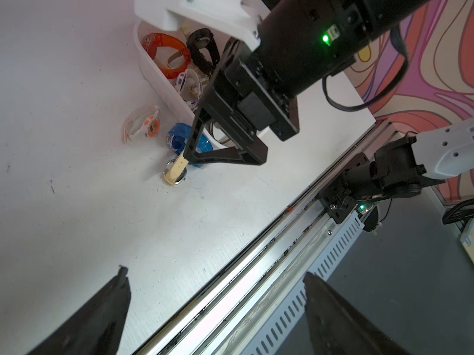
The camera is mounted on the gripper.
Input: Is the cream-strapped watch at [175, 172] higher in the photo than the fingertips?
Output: yes
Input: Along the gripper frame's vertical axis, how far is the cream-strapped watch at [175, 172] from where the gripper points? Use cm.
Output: down by 2.8 centimetres
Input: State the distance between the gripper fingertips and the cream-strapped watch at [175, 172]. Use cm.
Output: 18.5 centimetres
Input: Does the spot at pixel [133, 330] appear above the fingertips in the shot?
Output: no
